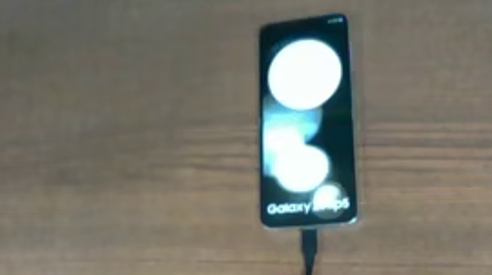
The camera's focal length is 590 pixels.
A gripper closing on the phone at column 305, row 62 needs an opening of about 0.072 m.
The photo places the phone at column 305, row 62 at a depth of 0.455 m.
